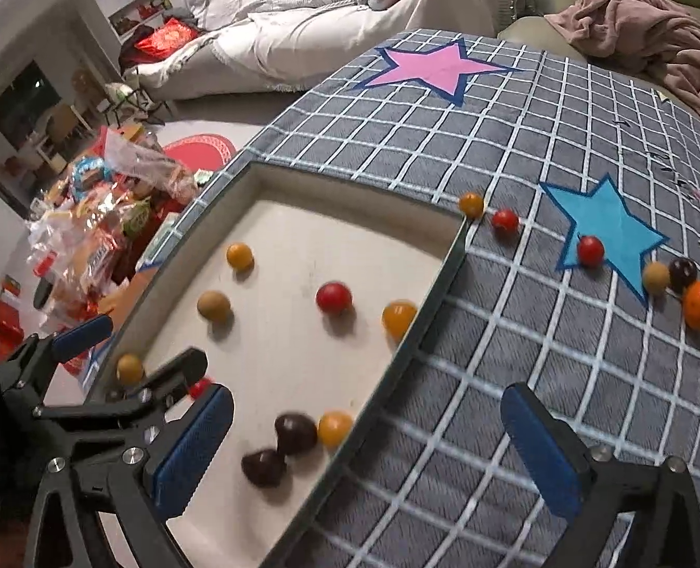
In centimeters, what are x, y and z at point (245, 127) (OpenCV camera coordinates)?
(-55.7, -83.1, 148.9)

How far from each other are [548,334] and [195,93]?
2.279 metres

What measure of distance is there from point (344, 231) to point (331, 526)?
209mm

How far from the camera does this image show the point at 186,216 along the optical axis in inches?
12.19

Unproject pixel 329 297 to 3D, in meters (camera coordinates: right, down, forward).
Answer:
(-0.013, 0.008, 0.199)

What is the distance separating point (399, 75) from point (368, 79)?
0.139 feet

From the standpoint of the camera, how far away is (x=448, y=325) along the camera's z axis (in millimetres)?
194

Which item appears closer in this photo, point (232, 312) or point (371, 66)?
point (232, 312)

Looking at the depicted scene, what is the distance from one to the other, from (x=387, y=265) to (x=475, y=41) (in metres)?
0.467

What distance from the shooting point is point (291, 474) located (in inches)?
6.68

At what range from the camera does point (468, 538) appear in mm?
129

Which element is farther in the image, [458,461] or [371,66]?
[371,66]

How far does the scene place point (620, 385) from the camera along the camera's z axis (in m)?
0.142

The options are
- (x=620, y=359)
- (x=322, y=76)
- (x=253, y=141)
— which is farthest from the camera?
(x=322, y=76)

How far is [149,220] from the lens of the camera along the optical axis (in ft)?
1.882

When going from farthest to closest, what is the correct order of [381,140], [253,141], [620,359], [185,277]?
[253,141], [381,140], [185,277], [620,359]

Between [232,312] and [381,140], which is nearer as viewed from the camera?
[232,312]

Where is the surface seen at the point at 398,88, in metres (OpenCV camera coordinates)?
(0.058, -0.248, 0.347)

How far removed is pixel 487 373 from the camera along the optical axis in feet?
0.571

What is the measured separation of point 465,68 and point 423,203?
0.303 m

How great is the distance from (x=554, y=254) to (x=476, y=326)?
83 mm

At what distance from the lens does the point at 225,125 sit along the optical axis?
1590mm

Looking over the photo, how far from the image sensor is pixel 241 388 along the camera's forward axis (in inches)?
8.05
